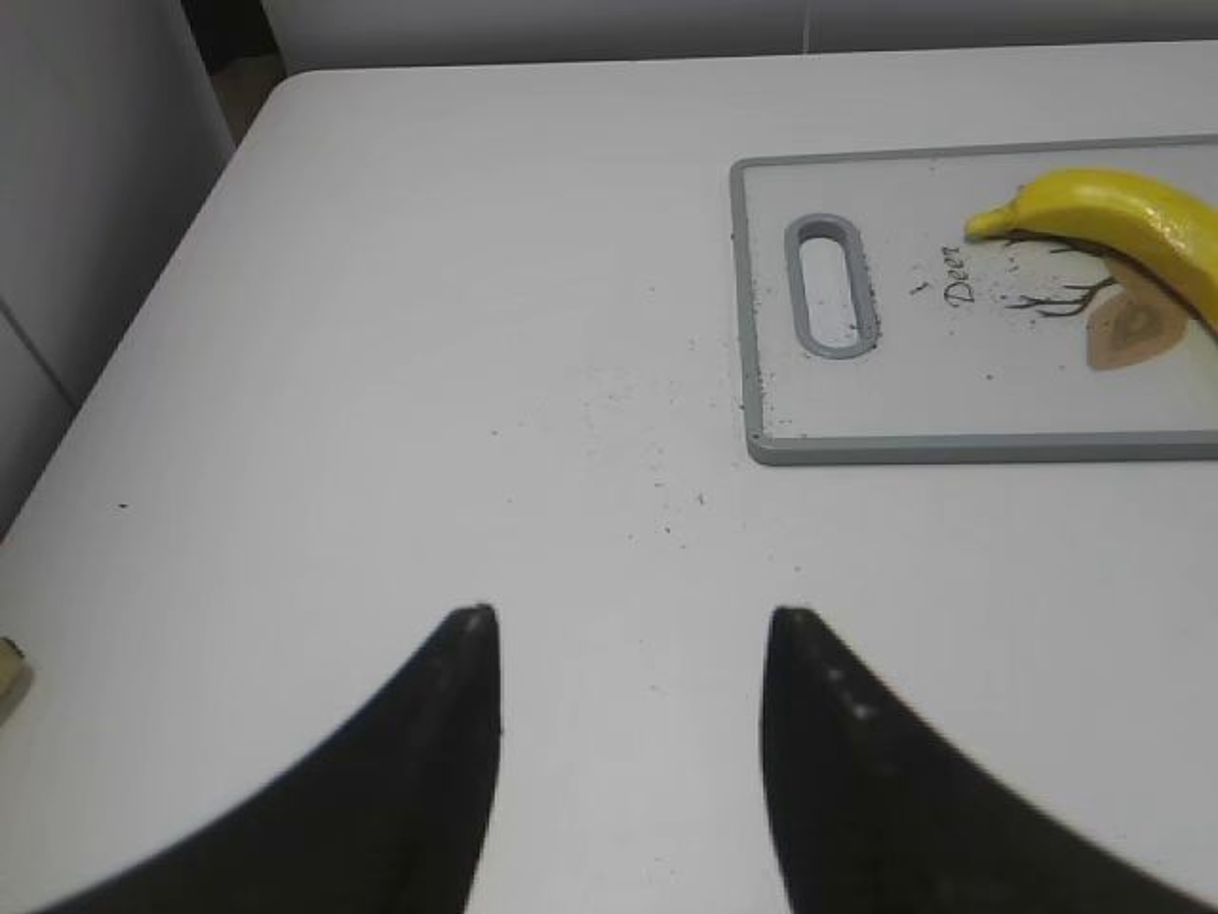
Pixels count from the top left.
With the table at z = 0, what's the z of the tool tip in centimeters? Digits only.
22.3

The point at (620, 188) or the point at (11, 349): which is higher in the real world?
point at (11, 349)

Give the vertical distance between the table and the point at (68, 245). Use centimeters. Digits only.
3.6

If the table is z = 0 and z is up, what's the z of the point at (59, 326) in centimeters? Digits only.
1.6

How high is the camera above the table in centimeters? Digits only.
33.6

